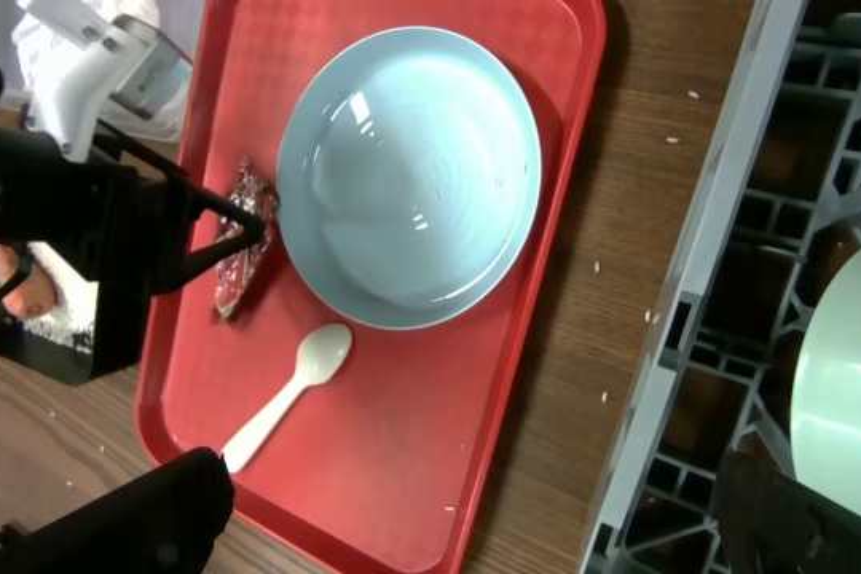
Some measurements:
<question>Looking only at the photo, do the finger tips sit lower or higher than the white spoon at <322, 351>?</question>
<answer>In the photo, the finger tips appear lower than the white spoon at <322, 351>.</answer>
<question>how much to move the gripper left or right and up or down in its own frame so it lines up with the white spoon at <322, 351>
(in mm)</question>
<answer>The sideways and vertical offset from the gripper's axis to the white spoon at <322, 351> is 102mm to the left and 118mm down.</answer>
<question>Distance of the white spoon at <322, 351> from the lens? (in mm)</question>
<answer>Relative to the camera, the white spoon at <322, 351> sits at a depth of 357mm.</answer>
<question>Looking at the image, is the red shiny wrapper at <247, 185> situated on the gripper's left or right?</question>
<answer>To reach the red shiny wrapper at <247, 185>, the hand has to go left.</answer>
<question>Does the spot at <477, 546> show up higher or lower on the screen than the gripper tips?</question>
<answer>The spot at <477, 546> is lower in the camera image.</answer>
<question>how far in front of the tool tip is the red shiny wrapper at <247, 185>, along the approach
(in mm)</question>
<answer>To be level with the red shiny wrapper at <247, 185>, the gripper must still advance 295mm.</answer>
